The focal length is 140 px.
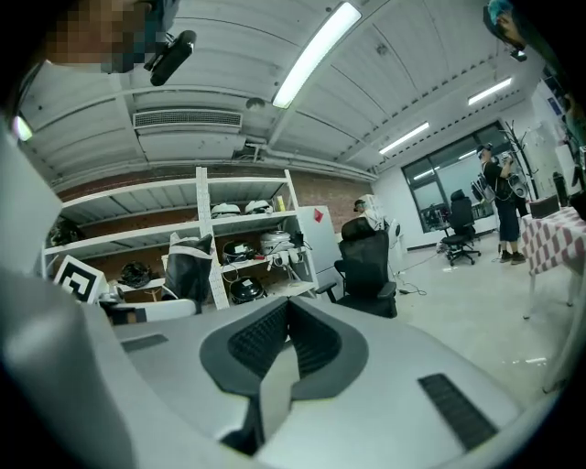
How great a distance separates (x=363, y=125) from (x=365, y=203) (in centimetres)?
157.4

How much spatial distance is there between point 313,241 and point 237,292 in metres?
1.022

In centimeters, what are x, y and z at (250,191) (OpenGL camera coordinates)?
(-52.2, 49.3, -169.1)

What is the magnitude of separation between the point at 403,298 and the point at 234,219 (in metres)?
2.282

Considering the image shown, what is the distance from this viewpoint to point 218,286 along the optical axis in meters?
1.031

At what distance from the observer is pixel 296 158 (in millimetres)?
2328

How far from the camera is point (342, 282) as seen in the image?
170.7 cm

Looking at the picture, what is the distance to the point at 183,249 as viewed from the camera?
0.590 feet

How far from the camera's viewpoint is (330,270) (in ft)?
5.478

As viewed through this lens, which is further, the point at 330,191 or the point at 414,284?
the point at 330,191

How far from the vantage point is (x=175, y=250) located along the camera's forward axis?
0.176 m

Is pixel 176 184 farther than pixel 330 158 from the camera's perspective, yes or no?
No

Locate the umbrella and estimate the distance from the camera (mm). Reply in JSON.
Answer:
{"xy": [187, 270], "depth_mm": 166}

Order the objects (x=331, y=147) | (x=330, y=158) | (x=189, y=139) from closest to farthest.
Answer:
1. (x=189, y=139)
2. (x=331, y=147)
3. (x=330, y=158)

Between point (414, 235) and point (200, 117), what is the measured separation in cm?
531.3

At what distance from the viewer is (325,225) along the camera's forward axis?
6.012 ft

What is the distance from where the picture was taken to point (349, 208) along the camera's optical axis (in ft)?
10.662

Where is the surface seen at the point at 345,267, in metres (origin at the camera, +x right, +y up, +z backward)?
(0.542, -0.374, -1.310)
